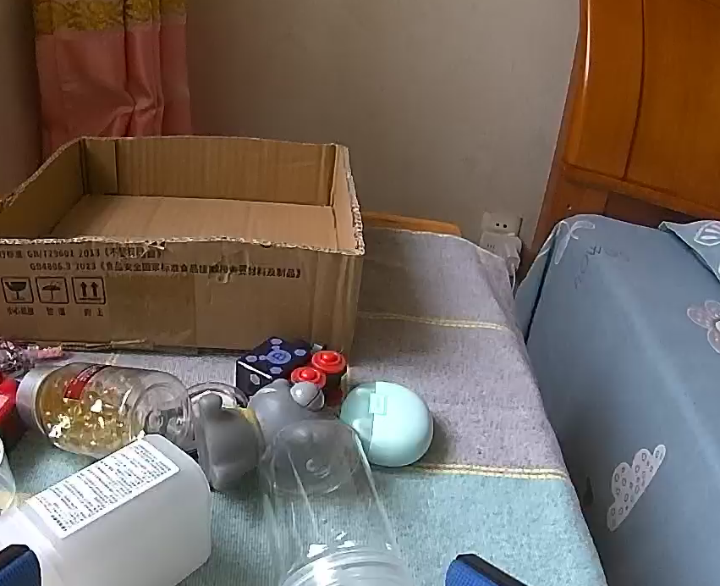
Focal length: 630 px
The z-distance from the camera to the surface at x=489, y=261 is 617 millimeters.
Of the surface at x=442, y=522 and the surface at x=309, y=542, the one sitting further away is the surface at x=442, y=522.
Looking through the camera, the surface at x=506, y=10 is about 1124 millimeters away.
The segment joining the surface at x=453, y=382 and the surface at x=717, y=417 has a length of 421 millimeters.
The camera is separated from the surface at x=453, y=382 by 408 millimeters.
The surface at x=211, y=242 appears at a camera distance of 358 millimeters.
